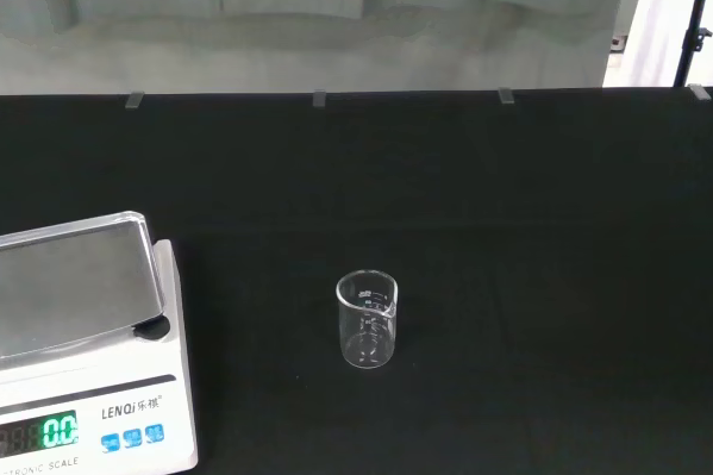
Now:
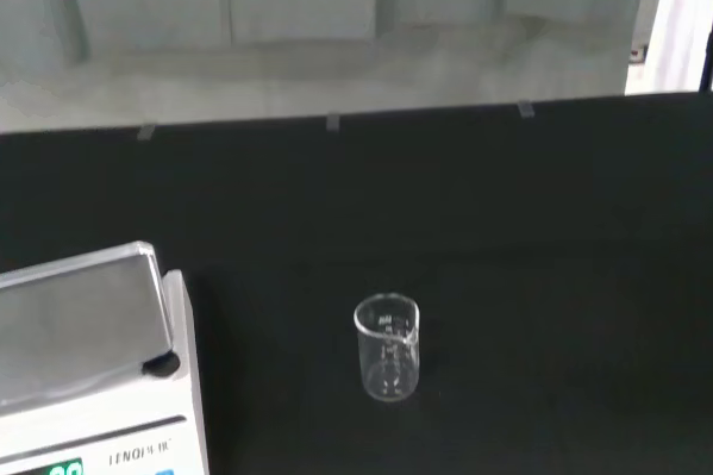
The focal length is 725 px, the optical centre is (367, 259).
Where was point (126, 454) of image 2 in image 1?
[118, 408]
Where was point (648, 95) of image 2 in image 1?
[623, 89]
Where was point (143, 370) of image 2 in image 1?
[134, 332]
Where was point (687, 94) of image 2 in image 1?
[661, 90]
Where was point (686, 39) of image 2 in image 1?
[663, 35]
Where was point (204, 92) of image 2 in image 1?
[192, 63]
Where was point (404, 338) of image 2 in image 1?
[382, 311]
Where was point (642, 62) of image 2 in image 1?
[621, 52]
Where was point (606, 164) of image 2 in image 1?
[579, 154]
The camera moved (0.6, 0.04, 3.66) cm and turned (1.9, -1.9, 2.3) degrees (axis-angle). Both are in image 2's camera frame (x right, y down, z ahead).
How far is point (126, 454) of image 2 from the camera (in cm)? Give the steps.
Same point in image 1: (118, 408)
Lens distortion: small
Corrected for the turn = (118, 408) rotated by (-1.9, 1.9, -2.3) degrees = (149, 441)
Shift in x = 149 − 126 = 23 px
Pixels from centre = 149 − 367 = -218 px
Depth = (focal length × move right − pixels from centre × move ahead) / shift = (725 × 0.6 − (-218) × 3.66) / 23 = (435 − (-797.88)) / 23 = 1232.88 / 23 = 53.6 cm
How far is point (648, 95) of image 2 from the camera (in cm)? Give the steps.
Same point in image 1: (623, 89)
Lens distortion: small
Corrected for the turn = (623, 89) rotated by (-1.9, 1.9, -2.3) degrees = (642, 102)
Shift in y = 102 − 95 = 7 px, too small to triangulate
Depth ≈ 103.1 cm
